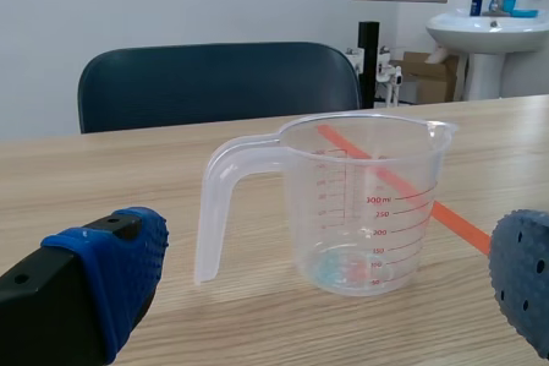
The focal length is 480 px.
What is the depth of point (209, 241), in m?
0.262
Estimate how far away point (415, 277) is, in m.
0.291
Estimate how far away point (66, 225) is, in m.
0.356
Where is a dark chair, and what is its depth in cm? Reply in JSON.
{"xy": [219, 82], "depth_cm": 75.0}
